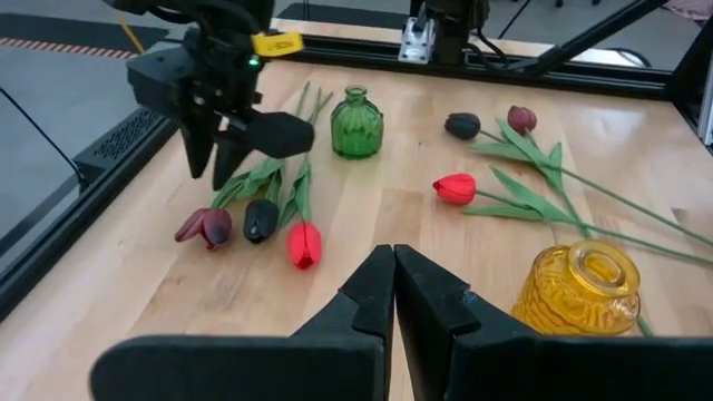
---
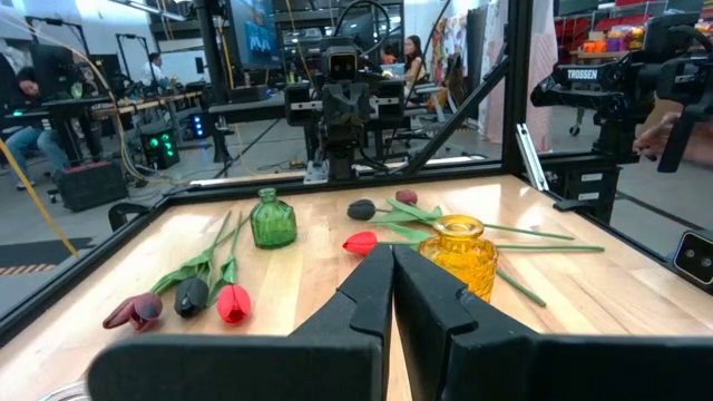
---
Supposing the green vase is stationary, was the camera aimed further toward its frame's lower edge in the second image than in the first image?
no
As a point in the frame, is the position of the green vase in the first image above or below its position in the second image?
above
